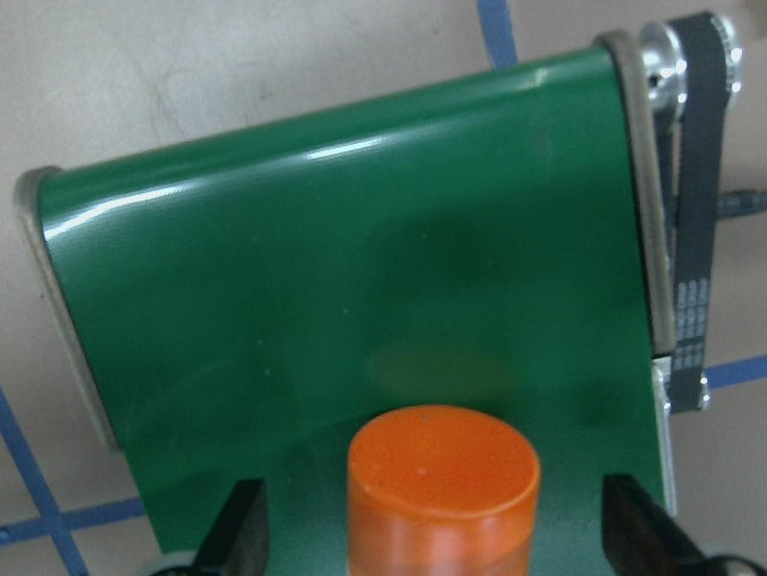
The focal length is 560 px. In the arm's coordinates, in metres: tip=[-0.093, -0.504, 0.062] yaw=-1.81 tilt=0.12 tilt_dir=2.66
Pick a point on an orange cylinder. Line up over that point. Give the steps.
Orange cylinder: pixel (444, 492)
Where the gripper would land: (430, 489)
Error right in the image ≈ 0.002 m
Error up in the image ≈ 0.017 m
Image right, in the arm's axes = (cos(yaw), sin(yaw)) = (cos(-1.81), sin(-1.81)) = (-0.237, -0.972)
Image up, in the arm's axes = (-sin(yaw), cos(yaw)) = (0.972, -0.237)
Move = error right × image right + error up × image up = 0.002 × (-0.237, -0.972) + 0.017 × (0.972, -0.237) = (0.016, -0.006) m
Target = tip + move = (-0.093, -0.504) + (0.016, -0.006) = (-0.077, -0.510) m
Distance to move = √(0.016² + (-0.006)²) = 0.017 m
Lined up already (within 0.02 m)? 0.017 < 0.02, so yes
